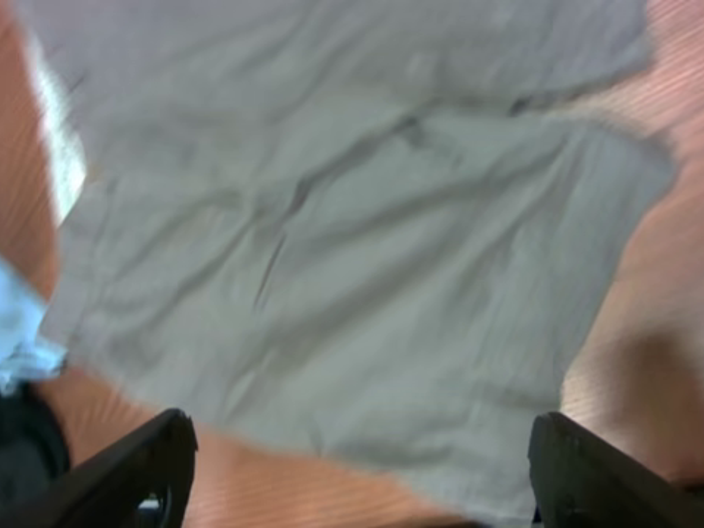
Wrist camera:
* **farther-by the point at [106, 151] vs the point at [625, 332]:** 6.6 inches.
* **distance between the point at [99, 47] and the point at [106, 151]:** 3.6 inches.
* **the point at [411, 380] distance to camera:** 13.9 inches.
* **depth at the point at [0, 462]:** 23.2 inches.
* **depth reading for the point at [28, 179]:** 20.2 inches.
